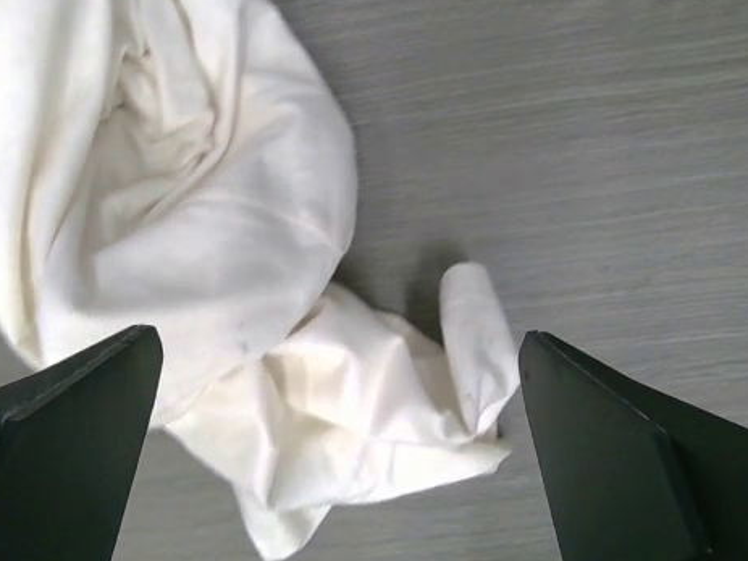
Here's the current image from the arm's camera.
Operator: What side-to-side motion aligns the claw with the cloth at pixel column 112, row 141?
Options: right: 11.0 cm | left: 11.0 cm
Robot: left: 11.0 cm
